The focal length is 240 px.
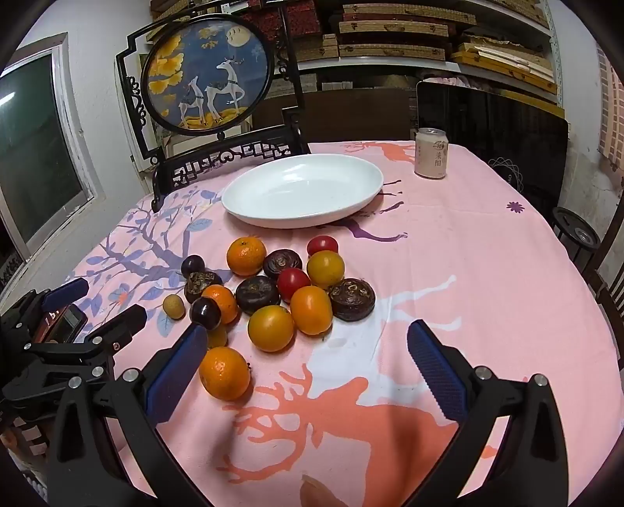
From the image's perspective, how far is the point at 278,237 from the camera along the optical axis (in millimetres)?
305

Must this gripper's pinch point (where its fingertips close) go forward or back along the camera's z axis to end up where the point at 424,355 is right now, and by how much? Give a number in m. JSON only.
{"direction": "back", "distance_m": 0.041}

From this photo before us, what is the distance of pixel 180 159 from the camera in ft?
1.592

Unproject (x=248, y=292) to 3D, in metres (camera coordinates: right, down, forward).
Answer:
(-0.056, 0.035, 0.215)

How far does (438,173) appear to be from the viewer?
383 mm

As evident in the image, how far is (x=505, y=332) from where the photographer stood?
15.3cm

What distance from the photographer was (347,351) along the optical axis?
178mm

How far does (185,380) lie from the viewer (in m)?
0.079

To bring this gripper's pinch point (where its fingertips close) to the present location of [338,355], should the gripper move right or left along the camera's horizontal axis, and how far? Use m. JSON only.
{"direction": "right", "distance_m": 0.022}

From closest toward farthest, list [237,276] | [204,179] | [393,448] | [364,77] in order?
[393,448], [237,276], [204,179], [364,77]

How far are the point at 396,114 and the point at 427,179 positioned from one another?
820 millimetres

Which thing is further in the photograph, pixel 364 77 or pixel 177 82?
pixel 364 77

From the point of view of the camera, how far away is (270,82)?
43.3cm

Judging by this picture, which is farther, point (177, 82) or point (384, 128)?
point (384, 128)

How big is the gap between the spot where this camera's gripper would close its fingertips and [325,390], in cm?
6.9

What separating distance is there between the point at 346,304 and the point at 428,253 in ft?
0.410

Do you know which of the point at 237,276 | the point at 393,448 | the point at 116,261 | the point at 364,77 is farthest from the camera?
the point at 364,77

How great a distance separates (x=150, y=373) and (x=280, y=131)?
1.818 feet

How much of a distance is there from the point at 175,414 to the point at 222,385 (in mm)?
65

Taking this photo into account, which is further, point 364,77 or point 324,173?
point 364,77

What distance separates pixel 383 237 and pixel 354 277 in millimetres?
75

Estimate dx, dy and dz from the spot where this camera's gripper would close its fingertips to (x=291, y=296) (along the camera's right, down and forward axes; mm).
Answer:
(-17, 1, 83)

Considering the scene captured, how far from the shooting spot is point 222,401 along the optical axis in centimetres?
15.2

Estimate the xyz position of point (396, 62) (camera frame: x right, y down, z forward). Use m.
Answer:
(0.422, -0.931, 0.827)

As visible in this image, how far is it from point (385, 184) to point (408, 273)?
214 millimetres

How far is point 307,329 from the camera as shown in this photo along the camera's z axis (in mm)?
182

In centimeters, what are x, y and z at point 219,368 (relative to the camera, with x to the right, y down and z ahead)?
(-6.1, 7.7, 14.2)
